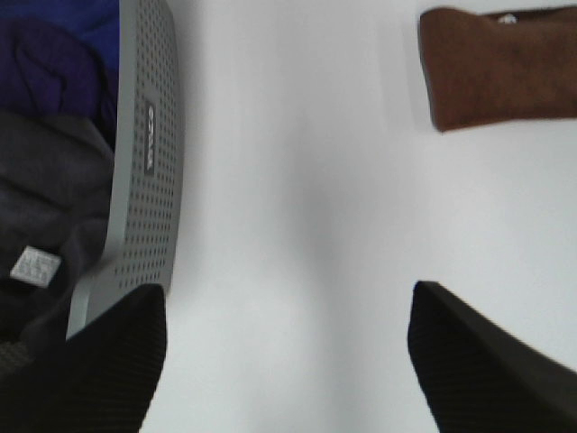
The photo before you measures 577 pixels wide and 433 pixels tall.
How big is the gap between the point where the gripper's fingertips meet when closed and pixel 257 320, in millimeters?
308

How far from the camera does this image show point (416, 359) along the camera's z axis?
116 mm

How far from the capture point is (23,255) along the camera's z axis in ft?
1.190

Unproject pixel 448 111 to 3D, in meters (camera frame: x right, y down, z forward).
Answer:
(0.146, -0.077, 0.403)

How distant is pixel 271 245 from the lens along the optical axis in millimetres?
422

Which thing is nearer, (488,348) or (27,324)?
(488,348)

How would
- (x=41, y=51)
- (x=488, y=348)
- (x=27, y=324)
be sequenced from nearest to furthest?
(x=488, y=348) < (x=27, y=324) < (x=41, y=51)

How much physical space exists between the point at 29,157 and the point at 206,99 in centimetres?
16.2

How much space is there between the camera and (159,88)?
1.132 ft

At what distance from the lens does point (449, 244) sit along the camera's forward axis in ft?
1.371

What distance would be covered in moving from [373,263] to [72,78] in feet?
1.039

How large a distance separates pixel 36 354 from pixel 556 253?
446 millimetres

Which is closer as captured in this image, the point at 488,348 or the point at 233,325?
the point at 488,348

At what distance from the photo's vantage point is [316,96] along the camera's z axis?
17.06 inches

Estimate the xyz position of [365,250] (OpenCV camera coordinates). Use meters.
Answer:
(0.074, 0.050, 0.419)

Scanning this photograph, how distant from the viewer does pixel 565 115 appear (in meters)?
0.396

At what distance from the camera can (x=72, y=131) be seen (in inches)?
14.85

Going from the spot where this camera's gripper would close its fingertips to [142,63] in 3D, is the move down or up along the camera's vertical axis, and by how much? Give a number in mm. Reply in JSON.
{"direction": "up", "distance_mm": 127}

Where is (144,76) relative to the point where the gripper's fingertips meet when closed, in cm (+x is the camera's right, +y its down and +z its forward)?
(-10.1, -11.8, 19.8)

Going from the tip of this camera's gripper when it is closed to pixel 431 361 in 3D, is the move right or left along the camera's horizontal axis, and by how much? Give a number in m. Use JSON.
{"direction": "right", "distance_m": 0.034}

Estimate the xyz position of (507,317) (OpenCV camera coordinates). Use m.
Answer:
(0.201, 0.111, 0.411)

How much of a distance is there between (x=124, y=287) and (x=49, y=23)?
269mm

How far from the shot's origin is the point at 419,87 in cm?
43.1

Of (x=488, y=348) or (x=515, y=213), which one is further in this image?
(x=515, y=213)

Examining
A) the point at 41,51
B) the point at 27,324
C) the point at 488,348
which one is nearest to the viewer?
the point at 488,348

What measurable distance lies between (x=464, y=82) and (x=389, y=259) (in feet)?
0.570

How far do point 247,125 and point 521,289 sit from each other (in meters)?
0.297
